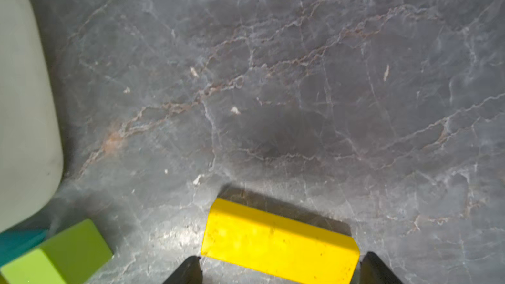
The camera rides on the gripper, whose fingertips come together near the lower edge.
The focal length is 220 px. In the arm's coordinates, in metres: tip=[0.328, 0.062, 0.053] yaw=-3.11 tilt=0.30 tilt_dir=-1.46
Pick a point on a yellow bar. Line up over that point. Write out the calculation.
Yellow bar: at (256, 239)
Spot straight below the gripper: (280, 236)
Error right in the picture ≈ -0.014 m
Error up in the picture ≈ -0.003 m
Picture right, in the arm's axes = (cos(yaw), sin(yaw)) = (cos(-3.11), sin(-3.11)) = (-1.000, -0.032)
Picture up, in the arm's axes = (-sin(yaw), cos(yaw)) = (0.032, -1.000)
Move = error right × picture right + error up × picture up = -0.014 × (-1.000, -0.032) + (-0.003) × (0.032, -1.000) = (0.014, 0.003) m
Target = tip + move = (0.328, 0.062) + (0.014, 0.003) = (0.342, 0.065) m
Distance to move = √(0.014² + 0.003²) = 0.014 m
Lined up to begin with (within 0.02 m)? 0.014 < 0.02, so yes
